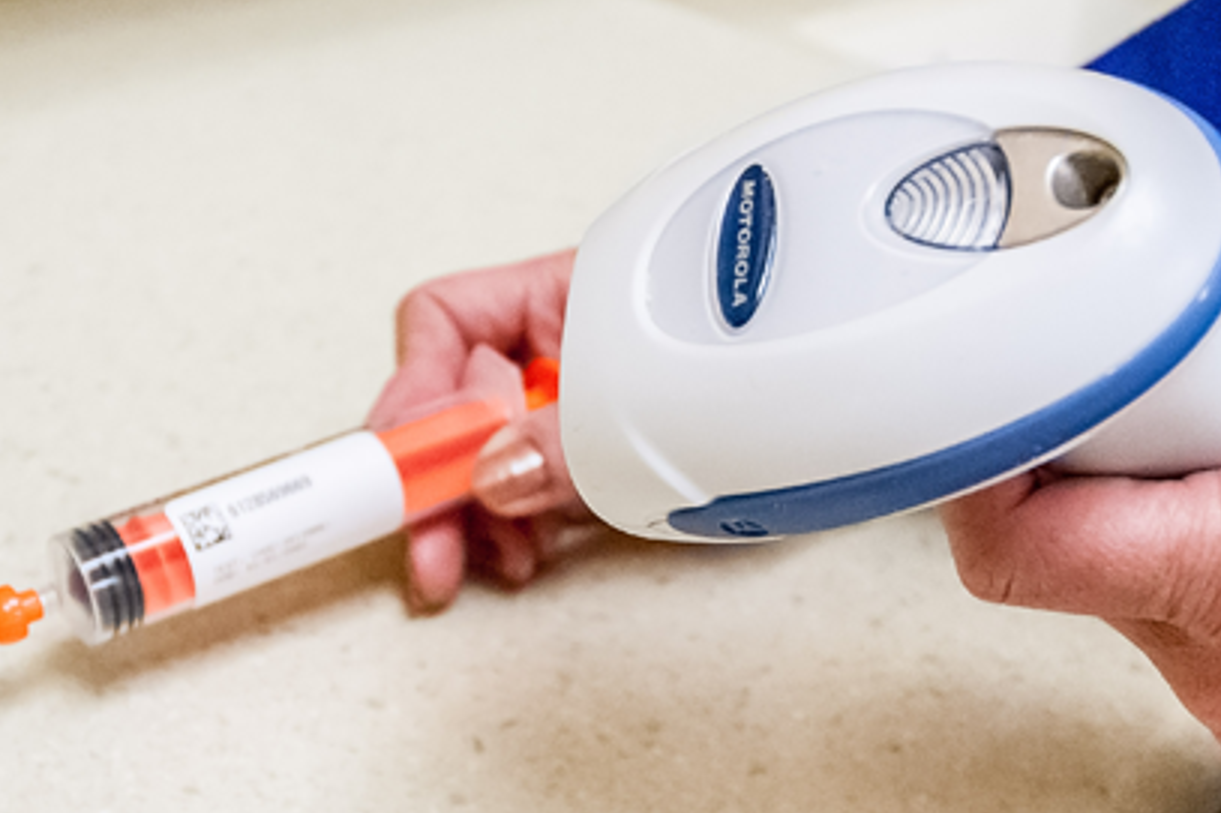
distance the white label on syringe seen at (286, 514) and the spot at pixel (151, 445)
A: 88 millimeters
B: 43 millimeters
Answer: B
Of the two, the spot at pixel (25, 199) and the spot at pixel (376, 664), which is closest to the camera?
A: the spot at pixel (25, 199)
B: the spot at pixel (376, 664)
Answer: B
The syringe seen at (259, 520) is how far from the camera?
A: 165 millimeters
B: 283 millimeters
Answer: B
